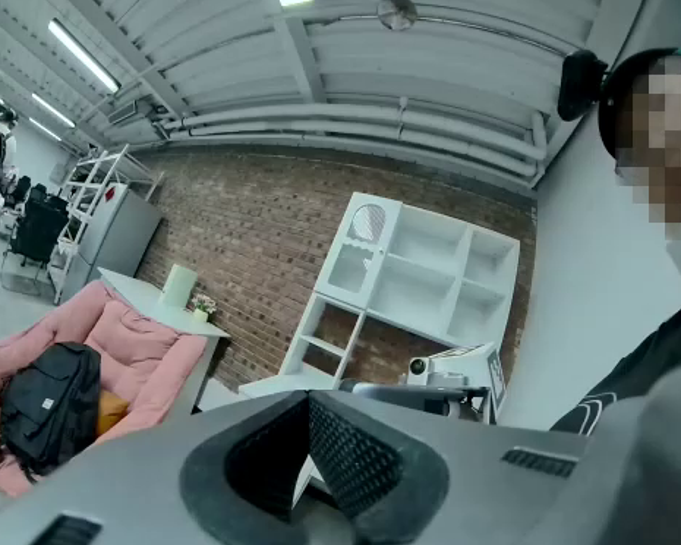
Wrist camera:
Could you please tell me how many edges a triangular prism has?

Nine edges

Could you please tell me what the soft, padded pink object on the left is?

It is a pink cushioned armchair.

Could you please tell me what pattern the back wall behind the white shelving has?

A brick pattern

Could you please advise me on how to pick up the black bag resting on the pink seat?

Please grip it firmly by a strap or handle and lift it slowly, in case it is heavy.

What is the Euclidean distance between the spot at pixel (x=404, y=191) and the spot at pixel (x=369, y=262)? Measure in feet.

2.6

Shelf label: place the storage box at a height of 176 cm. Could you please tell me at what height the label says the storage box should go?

176 cm

